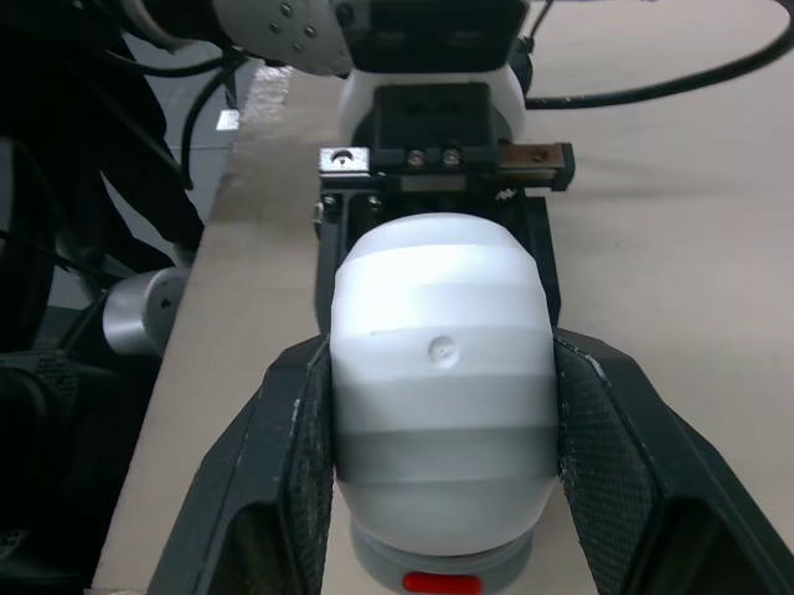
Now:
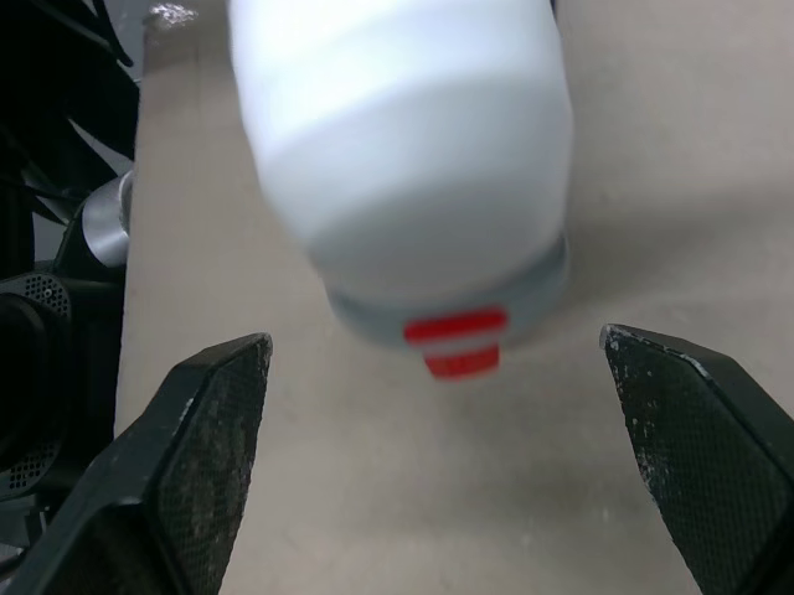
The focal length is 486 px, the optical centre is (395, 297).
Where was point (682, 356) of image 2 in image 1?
on the gripper
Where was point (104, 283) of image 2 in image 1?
[111, 371]
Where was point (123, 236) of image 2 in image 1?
[140, 328]
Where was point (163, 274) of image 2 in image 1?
[187, 409]
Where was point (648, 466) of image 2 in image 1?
on the gripper
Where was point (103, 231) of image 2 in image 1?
[122, 318]
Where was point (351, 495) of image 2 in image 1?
out of view
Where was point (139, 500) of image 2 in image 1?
on the gripper
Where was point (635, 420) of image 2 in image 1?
on the gripper
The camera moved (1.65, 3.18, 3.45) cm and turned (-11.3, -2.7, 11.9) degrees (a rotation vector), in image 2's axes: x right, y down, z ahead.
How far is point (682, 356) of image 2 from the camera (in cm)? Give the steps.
Same point in image 1: it moves with the camera, so can't triangulate
Depth ≈ 7.5 cm
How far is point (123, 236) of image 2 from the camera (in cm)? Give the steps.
Same point in image 1: (140, 328)
Lens distortion: small
With the camera's turn undone = (140, 328) rotated by (11.3, 2.7, -11.9) degrees = (171, 281)
Disparity in x = 171 − 123 = 48 px
Pixels from centre = 171 − 395 = -224 px
Depth = (focal length × move right − pixels from centre × move ahead) / disparity = (486 × 1.65 − (-224) × 3.45) / 48 = (801.9 − (-772.8)) / 48 = 1574.7 / 48 = 32.8 cm
